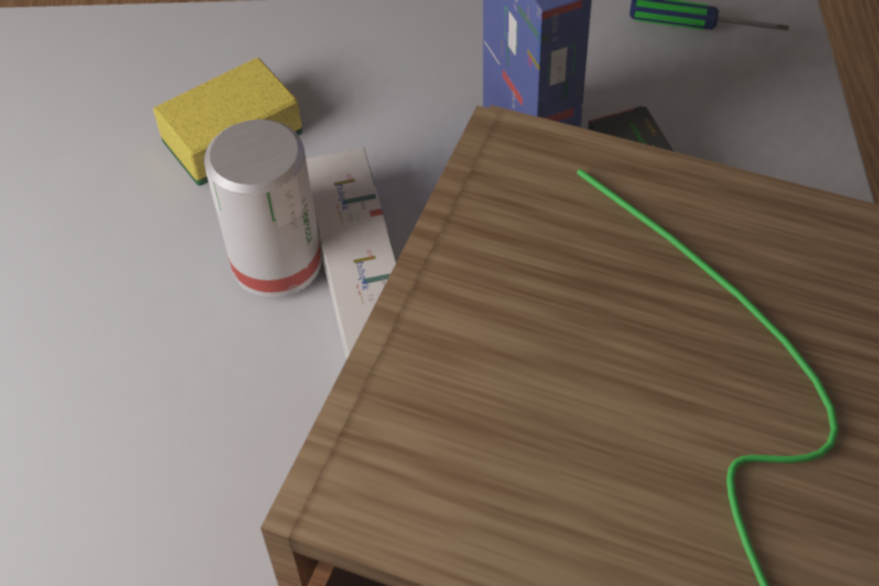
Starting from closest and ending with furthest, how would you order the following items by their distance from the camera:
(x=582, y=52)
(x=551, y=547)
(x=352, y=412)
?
(x=551, y=547) < (x=352, y=412) < (x=582, y=52)

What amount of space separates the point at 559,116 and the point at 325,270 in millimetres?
202

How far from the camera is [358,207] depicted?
3.045ft

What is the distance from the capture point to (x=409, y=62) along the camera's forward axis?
1068 mm

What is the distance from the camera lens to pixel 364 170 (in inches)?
37.36

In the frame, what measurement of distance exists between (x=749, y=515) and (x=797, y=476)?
3.2 cm

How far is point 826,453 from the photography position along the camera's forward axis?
2.032ft

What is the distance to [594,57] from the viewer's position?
1066mm

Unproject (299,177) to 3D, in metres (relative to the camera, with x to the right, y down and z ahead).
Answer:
(-0.092, -0.076, 0.847)

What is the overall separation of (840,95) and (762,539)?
544 mm

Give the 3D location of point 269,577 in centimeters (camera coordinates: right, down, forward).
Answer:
(-10.5, 17.6, 80.0)

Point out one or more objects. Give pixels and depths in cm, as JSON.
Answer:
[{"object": "can", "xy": [265, 207], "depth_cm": 84.3}]

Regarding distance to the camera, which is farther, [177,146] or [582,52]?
[177,146]

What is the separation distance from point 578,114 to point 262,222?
242mm

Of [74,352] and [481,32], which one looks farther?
[481,32]

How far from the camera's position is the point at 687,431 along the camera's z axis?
0.629m

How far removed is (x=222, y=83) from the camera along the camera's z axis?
39.56 inches

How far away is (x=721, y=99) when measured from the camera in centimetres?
103.3
